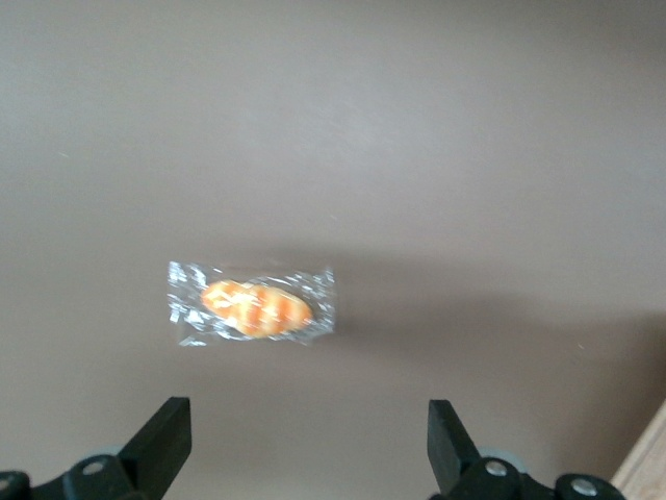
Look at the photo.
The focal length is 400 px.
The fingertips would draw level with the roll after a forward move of 0.308 m.
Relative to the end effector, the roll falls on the left.
